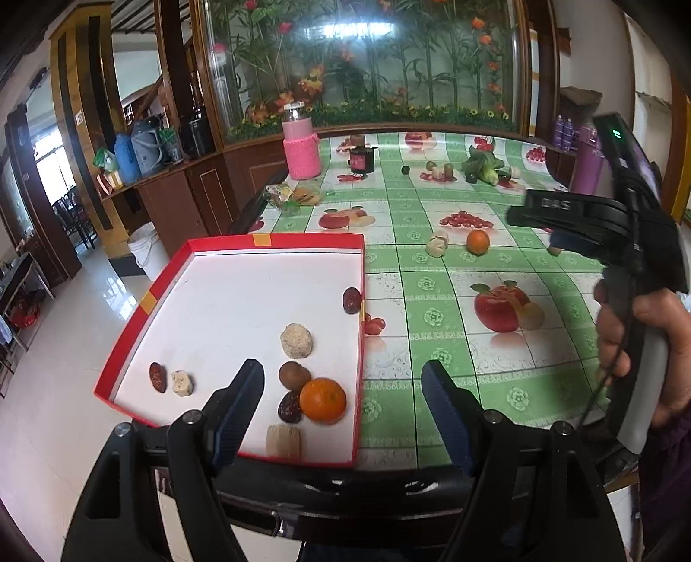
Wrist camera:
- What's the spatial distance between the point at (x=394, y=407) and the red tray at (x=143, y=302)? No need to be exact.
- 299 mm
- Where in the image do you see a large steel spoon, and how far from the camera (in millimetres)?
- can't see any large steel spoon
